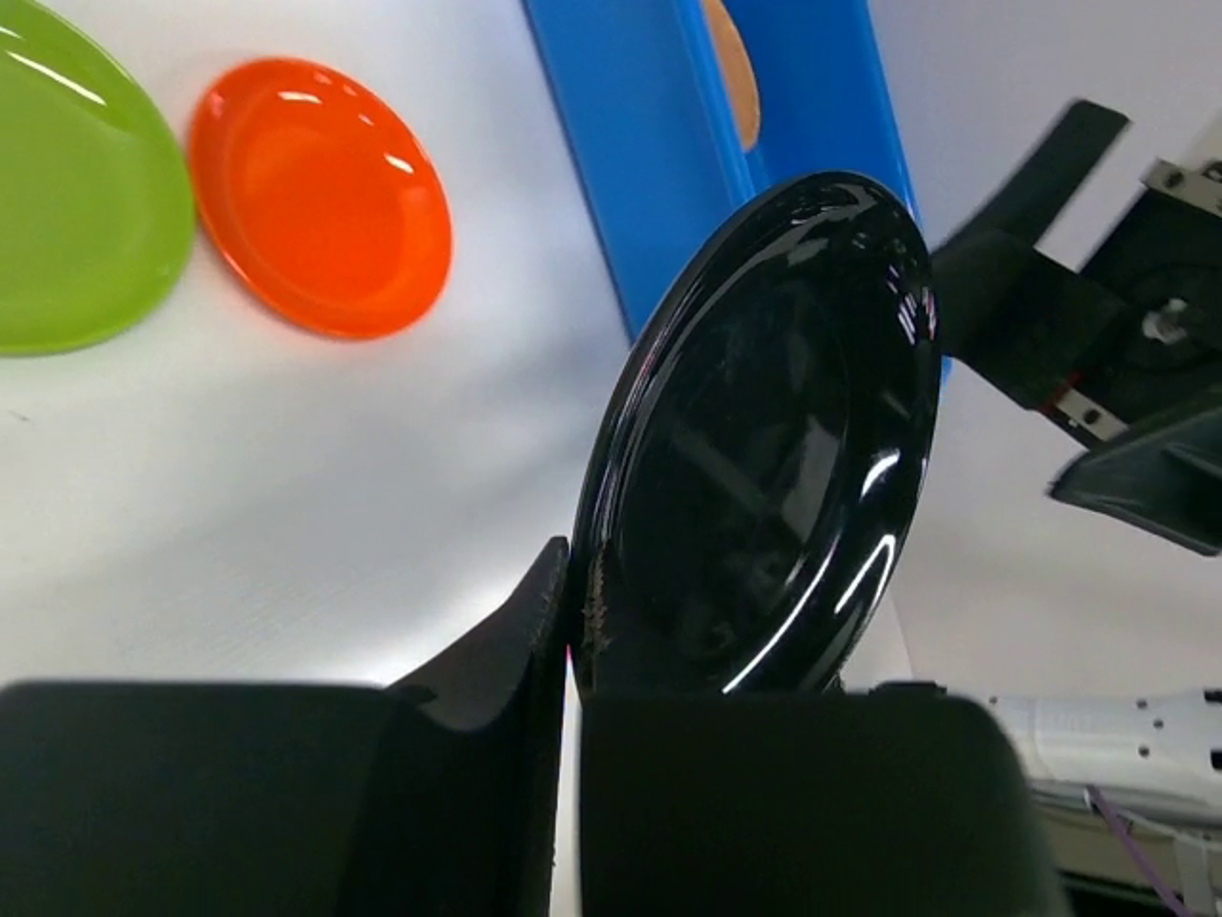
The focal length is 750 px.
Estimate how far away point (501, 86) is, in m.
0.529
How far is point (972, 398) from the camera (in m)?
0.800
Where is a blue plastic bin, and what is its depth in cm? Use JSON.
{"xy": [631, 65], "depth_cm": 50.0}
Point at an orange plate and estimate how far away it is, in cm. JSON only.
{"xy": [319, 195], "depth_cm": 40.5}
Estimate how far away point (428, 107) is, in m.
0.476
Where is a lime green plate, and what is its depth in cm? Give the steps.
Location: (96, 186)
Opposite edges: (97, 48), (97, 341)
Size in the image = 341 − 48 = 293 px
Physical size ≈ 13.1 cm
Distance = focal length × physical size / size in the image = 750 × 13.1 / 293 = 33.5 cm
